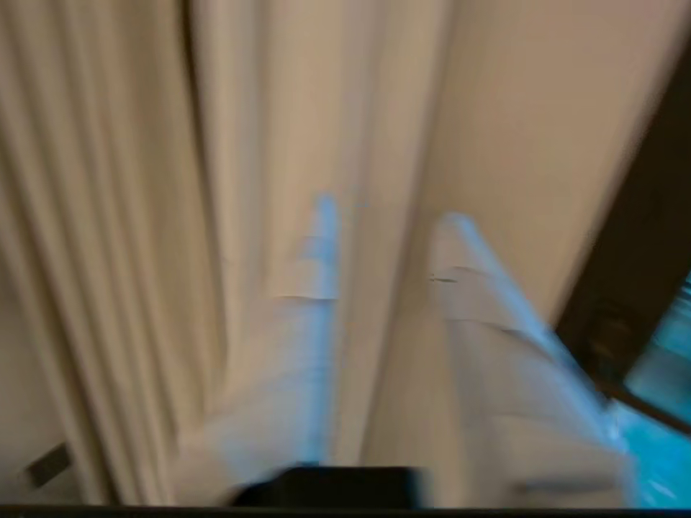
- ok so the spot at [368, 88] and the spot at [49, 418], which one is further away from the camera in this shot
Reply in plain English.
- Ranking the spot at [368, 88] and the spot at [49, 418] by depth, the farther comes out as the spot at [49, 418].
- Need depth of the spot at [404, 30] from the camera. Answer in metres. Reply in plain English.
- The spot at [404, 30] lies at roughly 0.399 m from the camera.
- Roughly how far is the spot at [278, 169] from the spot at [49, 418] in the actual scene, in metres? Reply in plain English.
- The estimated distance from the spot at [49, 418] to the spot at [278, 169] is 0.914 m.
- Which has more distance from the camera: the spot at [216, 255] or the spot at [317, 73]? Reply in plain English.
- Of the pair the spot at [317, 73] and the spot at [216, 255], the one farther out is the spot at [216, 255].
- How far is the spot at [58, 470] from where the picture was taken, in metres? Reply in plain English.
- The distance between the lens and the spot at [58, 470] is 1.089 m.
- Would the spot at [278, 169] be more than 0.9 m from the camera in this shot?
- no
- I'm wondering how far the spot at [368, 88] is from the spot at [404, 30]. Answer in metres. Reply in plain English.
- The distance from the spot at [404, 30] to the spot at [368, 88] is 0.055 m.
